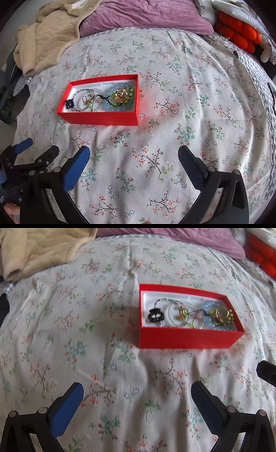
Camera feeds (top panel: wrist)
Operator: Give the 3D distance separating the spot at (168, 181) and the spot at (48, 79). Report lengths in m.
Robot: 0.624
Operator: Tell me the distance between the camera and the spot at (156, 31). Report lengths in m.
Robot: 0.337
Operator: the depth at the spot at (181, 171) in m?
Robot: 0.162
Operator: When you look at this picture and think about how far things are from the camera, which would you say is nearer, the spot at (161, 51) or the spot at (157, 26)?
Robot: spot at (161, 51)
